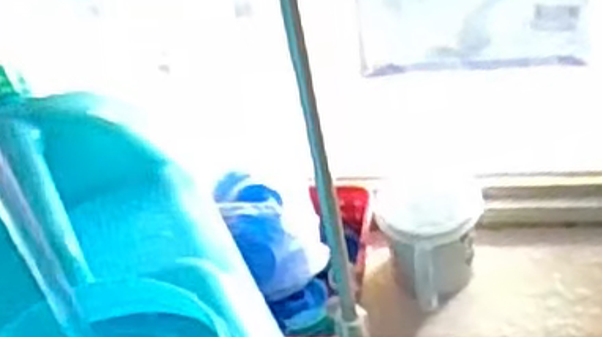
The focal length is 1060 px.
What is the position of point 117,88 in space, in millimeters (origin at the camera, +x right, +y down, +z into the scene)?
(-169, -73, 1019)

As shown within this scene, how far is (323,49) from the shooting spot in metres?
0.918

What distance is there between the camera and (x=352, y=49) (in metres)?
0.916

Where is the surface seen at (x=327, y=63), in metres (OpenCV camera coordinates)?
(0.023, -0.091, 0.929)

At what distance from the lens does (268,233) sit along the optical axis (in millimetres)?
930

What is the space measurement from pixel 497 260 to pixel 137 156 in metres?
0.453

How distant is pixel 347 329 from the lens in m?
0.830

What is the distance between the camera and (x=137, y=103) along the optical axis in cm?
102.9

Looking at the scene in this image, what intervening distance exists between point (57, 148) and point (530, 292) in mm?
517

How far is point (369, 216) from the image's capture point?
983 mm

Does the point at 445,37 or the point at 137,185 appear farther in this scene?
the point at 445,37

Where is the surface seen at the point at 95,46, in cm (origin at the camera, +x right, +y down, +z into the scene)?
(-18.1, -10.8, 97.8)

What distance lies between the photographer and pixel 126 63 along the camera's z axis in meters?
1.000

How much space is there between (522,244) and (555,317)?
3.07 inches

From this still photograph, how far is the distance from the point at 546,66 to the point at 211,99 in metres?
0.313

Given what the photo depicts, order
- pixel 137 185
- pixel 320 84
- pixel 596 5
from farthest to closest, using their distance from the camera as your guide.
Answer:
pixel 320 84, pixel 596 5, pixel 137 185

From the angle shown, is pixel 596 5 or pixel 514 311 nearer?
pixel 596 5

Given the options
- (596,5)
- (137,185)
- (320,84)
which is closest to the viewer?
(137,185)

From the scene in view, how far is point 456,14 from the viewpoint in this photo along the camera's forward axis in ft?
2.875

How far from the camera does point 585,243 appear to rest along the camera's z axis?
986 mm

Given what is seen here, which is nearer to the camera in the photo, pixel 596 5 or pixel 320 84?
pixel 596 5

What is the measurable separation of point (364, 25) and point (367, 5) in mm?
20

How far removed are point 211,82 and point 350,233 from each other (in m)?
0.190
